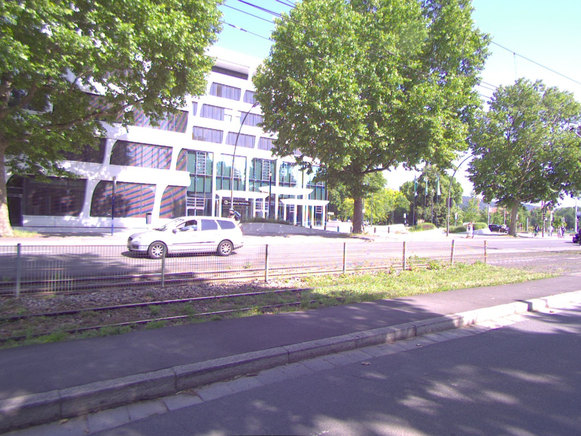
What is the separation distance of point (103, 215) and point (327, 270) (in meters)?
25.9

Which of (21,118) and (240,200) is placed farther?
(240,200)

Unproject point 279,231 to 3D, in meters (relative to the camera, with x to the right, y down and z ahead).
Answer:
(-0.90, 1.04, 28.63)

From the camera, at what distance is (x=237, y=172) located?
5813 centimetres

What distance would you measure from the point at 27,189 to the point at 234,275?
26622 millimetres

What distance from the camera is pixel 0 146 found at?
686 inches

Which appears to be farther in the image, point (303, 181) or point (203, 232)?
point (303, 181)

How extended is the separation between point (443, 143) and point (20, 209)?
32132 mm

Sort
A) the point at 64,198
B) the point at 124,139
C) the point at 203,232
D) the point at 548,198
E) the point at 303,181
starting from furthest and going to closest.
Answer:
the point at 303,181 → the point at 548,198 → the point at 124,139 → the point at 64,198 → the point at 203,232

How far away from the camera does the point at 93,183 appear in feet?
97.5

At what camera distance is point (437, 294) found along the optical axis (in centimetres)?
718

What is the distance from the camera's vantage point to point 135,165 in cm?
3162

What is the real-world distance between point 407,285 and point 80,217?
2913 centimetres

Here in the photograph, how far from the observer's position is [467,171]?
46.5 m

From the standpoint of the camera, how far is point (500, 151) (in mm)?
43528

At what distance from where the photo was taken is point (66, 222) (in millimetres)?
28504

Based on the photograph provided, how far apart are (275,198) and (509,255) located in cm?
4734

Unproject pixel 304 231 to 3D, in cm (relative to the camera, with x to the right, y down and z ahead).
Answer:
(113, 111, 3085)

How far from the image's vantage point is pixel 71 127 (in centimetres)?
1869

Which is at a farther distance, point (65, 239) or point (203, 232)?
point (65, 239)

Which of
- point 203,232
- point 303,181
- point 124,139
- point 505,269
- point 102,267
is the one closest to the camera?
point 102,267

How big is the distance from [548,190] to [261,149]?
130 feet

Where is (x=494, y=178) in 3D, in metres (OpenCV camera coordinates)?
(23.50, -4.44, 42.88)
